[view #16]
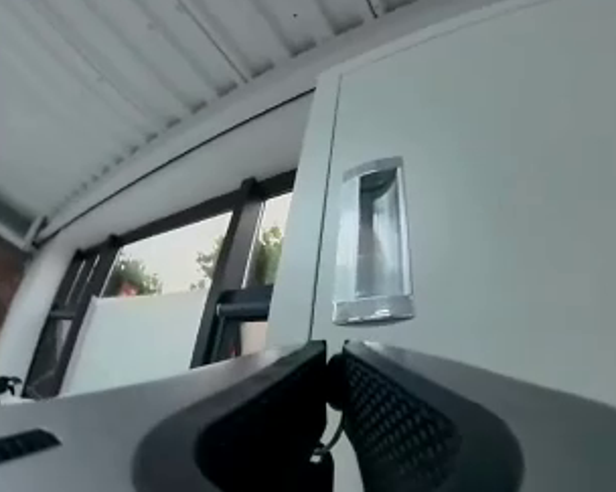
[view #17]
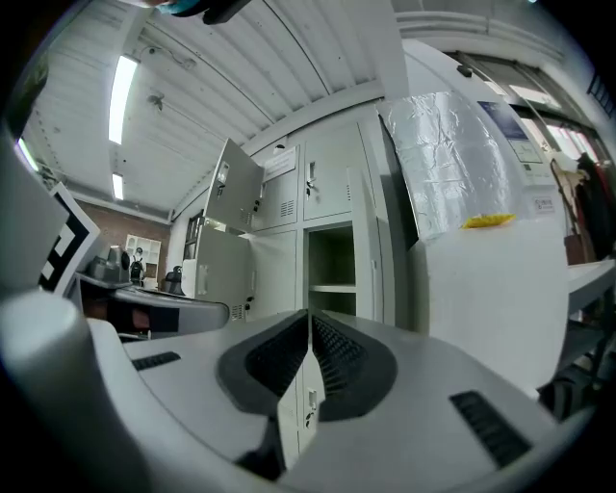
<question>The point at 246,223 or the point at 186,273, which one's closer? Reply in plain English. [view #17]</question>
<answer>Closer: the point at 246,223</answer>
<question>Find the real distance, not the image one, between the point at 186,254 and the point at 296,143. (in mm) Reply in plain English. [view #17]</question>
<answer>I get 4221 mm.</answer>
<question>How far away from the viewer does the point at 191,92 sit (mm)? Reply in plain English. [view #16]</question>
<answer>Approximately 1560 mm.</answer>
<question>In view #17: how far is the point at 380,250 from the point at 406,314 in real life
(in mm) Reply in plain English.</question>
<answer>Roughly 499 mm in a straight line.</answer>
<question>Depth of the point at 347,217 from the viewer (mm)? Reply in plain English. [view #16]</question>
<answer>Depth: 196 mm.</answer>
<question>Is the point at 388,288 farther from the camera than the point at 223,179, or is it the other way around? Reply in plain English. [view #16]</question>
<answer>The point at 223,179, by depth.</answer>
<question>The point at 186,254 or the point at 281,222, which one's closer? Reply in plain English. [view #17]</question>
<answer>The point at 281,222.</answer>
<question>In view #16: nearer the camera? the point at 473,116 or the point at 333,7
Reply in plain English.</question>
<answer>That would be the point at 473,116.</answer>
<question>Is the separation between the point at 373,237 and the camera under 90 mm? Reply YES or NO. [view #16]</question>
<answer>NO</answer>
